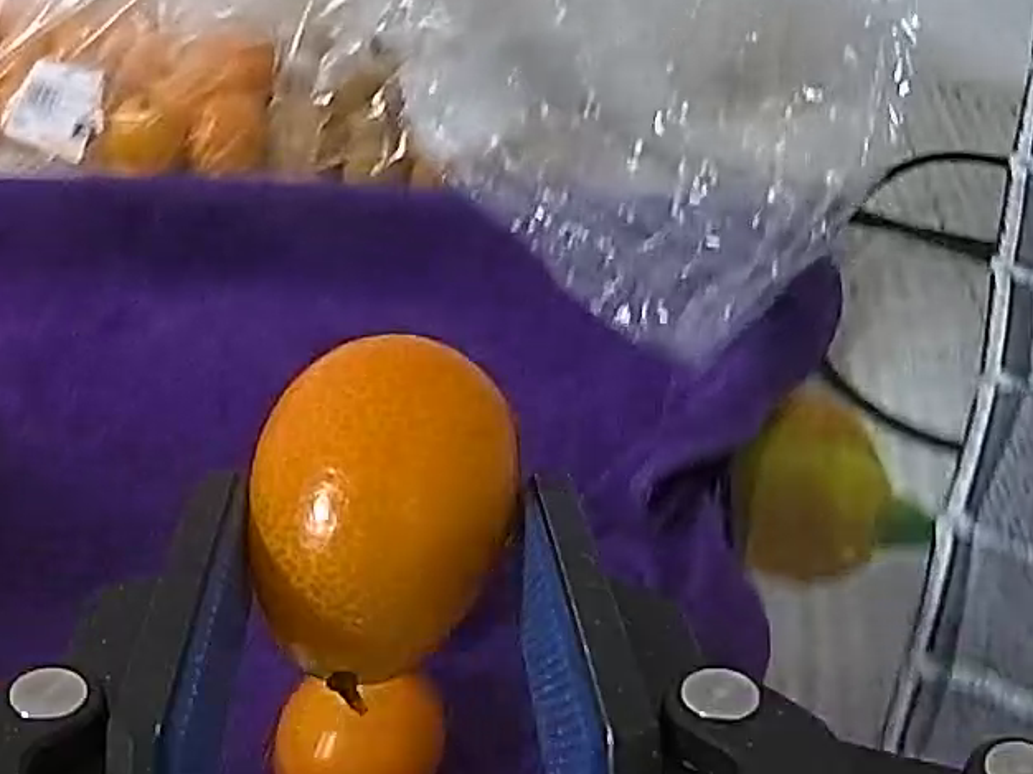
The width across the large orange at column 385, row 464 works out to 1.2 inches.
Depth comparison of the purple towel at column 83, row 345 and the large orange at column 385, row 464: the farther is the purple towel.
